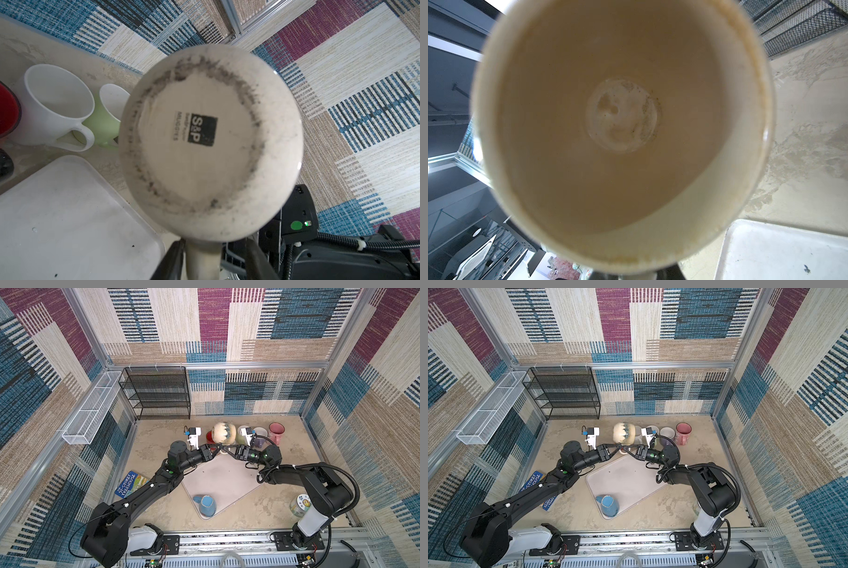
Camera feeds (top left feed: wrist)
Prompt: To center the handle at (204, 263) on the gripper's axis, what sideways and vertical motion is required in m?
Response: left 0.004, down 0.004

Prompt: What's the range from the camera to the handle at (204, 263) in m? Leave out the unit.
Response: 0.085

